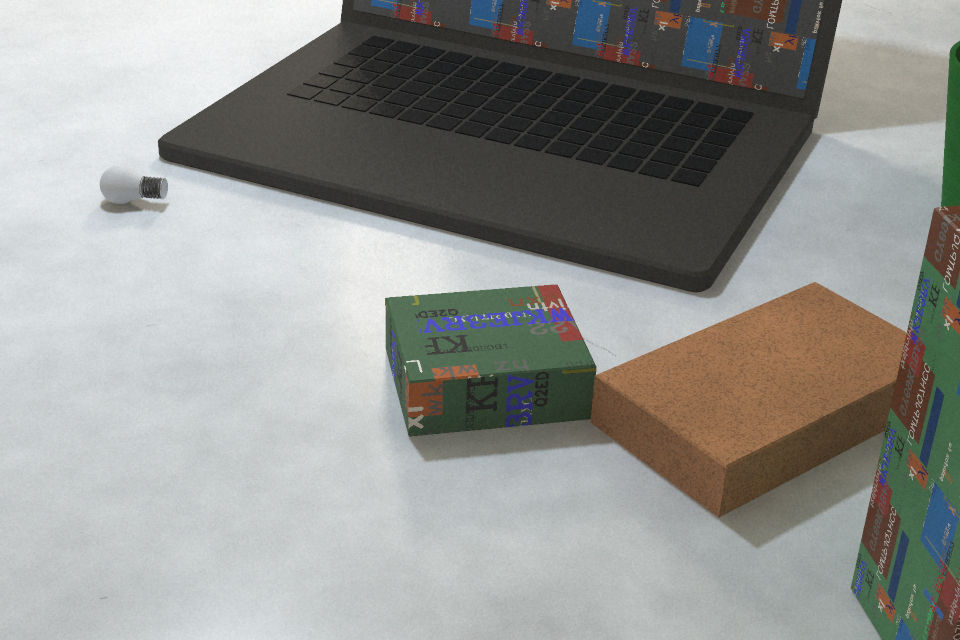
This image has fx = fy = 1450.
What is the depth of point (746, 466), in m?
0.575
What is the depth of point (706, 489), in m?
0.580
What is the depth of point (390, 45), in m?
0.966
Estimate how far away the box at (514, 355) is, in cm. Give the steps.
Actual size ≈ 8.6 cm
Edge pixels: (391, 367), (587, 349)
Size in pixels = sqrt((587 - 391)^2 + (367 - 349)^2) = 197 px
Distance = focal length * actual size / size in pixels = 1450 * 8.6 / 197 = 63.3 cm
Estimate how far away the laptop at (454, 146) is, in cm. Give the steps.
Actual size ≈ 37.4 cm
Edge pixels: (158, 146), (802, 146)
Size in pixels = 802 - 158 = 644 px
Distance = focal length * actual size / size in pixels = 1450 * 37.4 / 644 = 84.2 cm
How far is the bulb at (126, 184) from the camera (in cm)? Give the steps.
Actual size ≈ 3.6 cm
Edge pixels: (100, 184), (167, 184)
Size in pixels = 167 - 100 = 67 px
Distance = focal length * actual size / size in pixels = 1450 * 3.6 / 67 = 77.9 cm
